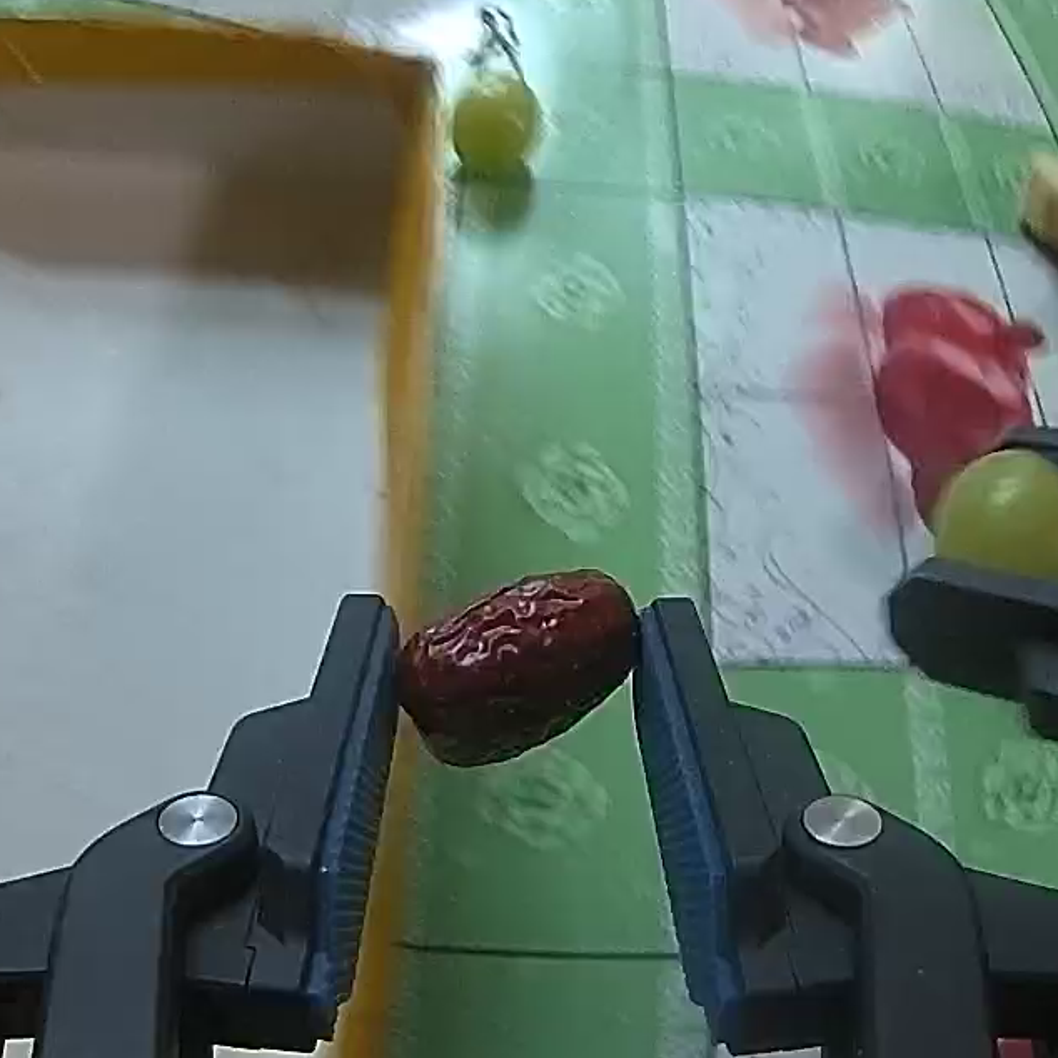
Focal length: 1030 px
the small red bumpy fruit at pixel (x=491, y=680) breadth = 0.019 metres.
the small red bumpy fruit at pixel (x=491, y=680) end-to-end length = 0.028 metres.
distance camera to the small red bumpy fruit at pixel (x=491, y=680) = 0.110 metres.
